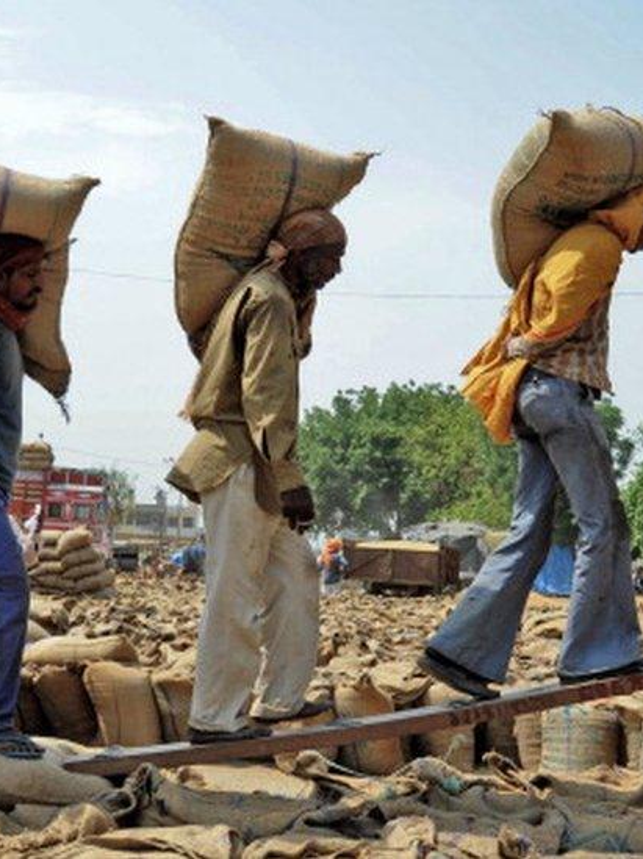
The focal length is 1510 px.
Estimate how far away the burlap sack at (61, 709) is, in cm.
712.5
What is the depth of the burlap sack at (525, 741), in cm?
712.9
